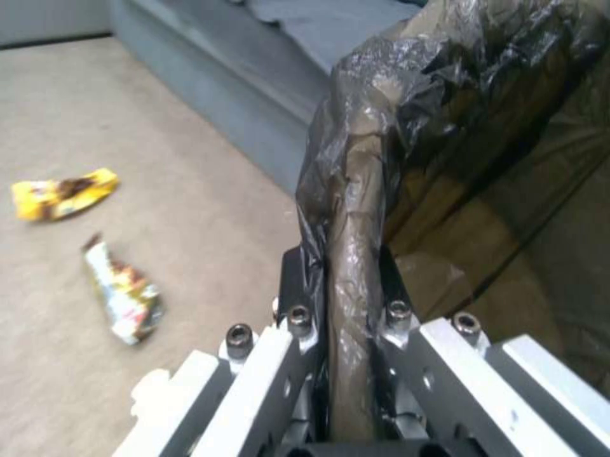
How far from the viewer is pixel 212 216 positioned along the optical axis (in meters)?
0.707

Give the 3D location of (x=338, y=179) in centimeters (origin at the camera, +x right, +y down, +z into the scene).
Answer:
(1.3, -1.6, 12.6)

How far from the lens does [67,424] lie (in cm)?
39.6

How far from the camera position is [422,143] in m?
0.146

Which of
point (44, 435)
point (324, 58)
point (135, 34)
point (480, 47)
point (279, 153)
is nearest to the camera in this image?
point (480, 47)

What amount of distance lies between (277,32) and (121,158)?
475 mm

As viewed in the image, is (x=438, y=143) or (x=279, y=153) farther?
(x=279, y=153)

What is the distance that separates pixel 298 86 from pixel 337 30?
0.371 feet

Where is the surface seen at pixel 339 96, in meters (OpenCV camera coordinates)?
(0.016, -0.046, 0.142)

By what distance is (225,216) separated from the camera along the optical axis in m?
0.711

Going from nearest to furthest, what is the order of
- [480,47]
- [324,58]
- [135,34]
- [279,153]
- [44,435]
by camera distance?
1. [480,47]
2. [44,435]
3. [324,58]
4. [279,153]
5. [135,34]

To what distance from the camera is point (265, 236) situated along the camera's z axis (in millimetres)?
699

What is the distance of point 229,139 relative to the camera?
0.913 metres

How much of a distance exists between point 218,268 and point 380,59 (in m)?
0.523

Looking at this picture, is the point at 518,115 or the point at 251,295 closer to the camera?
the point at 518,115

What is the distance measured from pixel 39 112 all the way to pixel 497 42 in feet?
3.720

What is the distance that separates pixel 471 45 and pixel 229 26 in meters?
0.672

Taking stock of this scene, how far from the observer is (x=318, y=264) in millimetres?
124

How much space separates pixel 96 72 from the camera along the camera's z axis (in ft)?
3.552

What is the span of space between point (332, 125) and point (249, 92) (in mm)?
682

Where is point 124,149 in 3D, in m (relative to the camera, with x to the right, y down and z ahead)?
(-0.472, -0.163, 0.815)

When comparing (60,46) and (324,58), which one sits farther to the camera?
(60,46)

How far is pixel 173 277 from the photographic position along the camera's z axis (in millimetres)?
579
